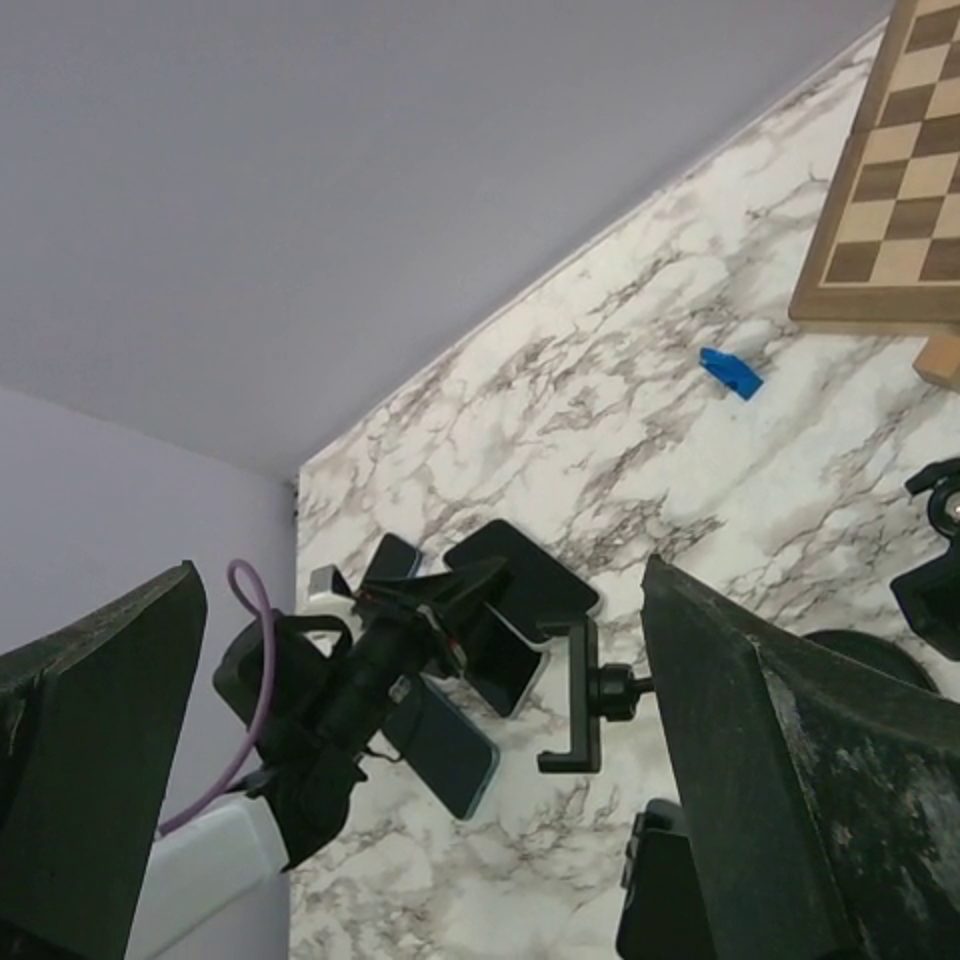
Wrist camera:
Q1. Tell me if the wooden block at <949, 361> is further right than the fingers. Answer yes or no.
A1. yes

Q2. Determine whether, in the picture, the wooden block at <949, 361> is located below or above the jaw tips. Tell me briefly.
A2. The wooden block at <949, 361> appears above the jaw tips in the picture.

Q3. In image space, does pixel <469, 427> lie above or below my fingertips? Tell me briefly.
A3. Pixel <469, 427> appears above the fingertips in the picture.

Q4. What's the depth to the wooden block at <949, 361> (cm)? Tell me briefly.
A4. The estimated depth of the wooden block at <949, 361> from the camera is 46.1 cm.

